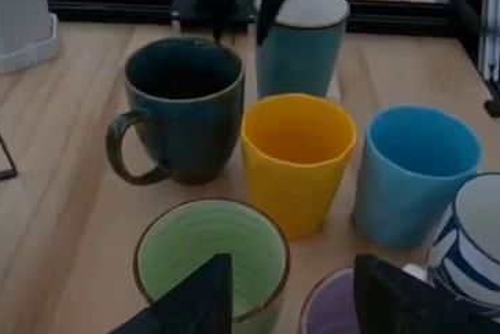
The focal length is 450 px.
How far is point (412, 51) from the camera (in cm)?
62.9
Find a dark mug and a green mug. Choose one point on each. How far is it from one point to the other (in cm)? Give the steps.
Dark mug: pixel (184, 72), depth ≈ 39.8 cm
Green mug: pixel (212, 226), depth ≈ 28.0 cm
Gap in the image plane ≈ 13.6 cm
Depth gap = 39.8 − 28.0 = 11.8 cm
Straight-line distance = √(gap in the image plane² + depth gap²) = √(13.6² + 11.8²) = 18.0 cm
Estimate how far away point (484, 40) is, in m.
0.60
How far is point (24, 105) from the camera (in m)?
0.50
